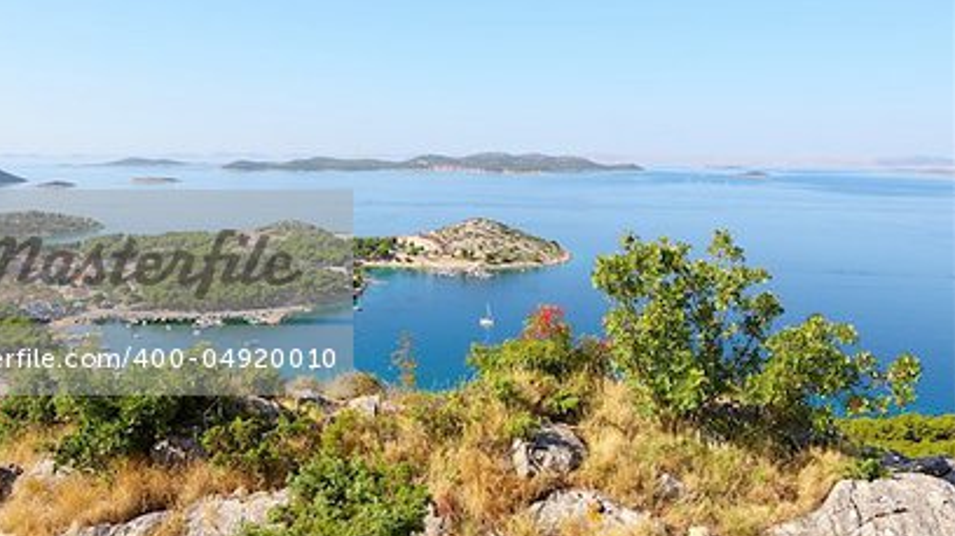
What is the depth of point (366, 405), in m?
7.50
